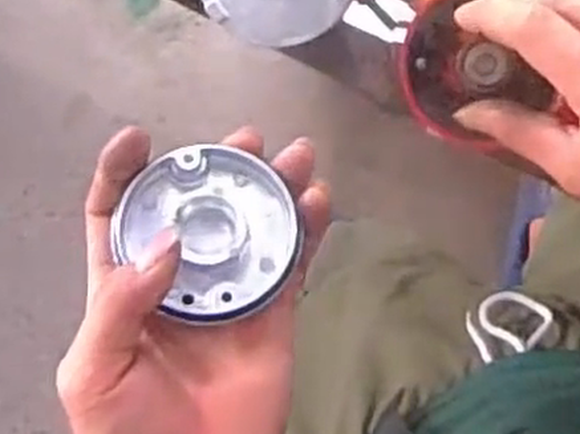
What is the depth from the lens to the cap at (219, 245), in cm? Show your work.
Opposite edges: (109, 234), (303, 234)
True size parallel to the image plane: about 7.8 cm
Size in the image = 303 - 109 = 194 px
Focal length: about 920 px
Distance = focal length * true size / size in the image = 920 * 7.8 / 194 = 37.0 cm
